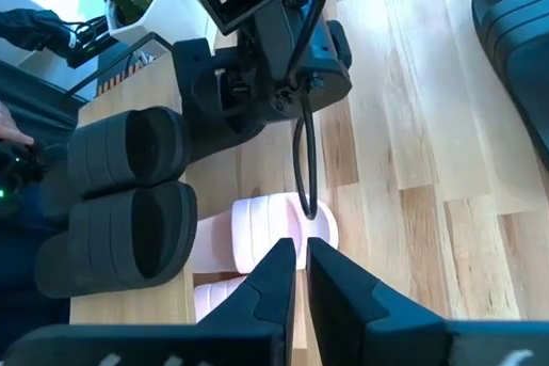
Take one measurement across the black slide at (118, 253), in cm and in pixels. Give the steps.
Actual size: about 9.8 cm
Opposite edges: (106, 195), (126, 289)
Size in the image = sqrt((126 - 106)^2 + (289 - 195)^2) = 96 px
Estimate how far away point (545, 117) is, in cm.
32.8
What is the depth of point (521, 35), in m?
0.32
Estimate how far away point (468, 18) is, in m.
0.41
